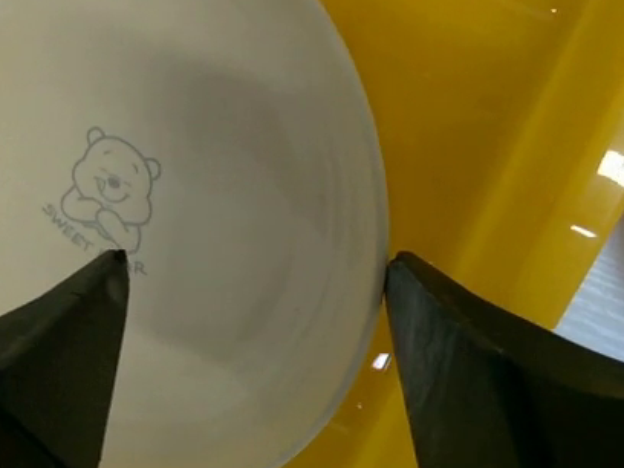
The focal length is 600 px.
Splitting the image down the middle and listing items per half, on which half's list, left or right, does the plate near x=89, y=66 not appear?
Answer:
Right
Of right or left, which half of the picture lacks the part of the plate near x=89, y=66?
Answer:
Right
